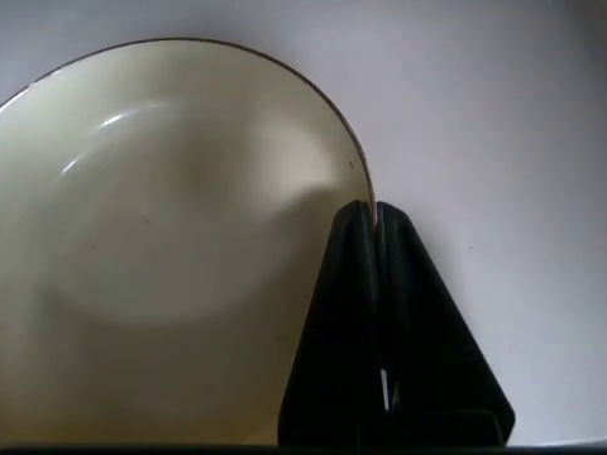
camera depth of point (598, 389): 0.145 meters
camera range to point (194, 86): 0.163 meters
camera depth of point (224, 228): 0.164 meters
the small bowl located at (139, 279) distance from lens: 0.163 meters
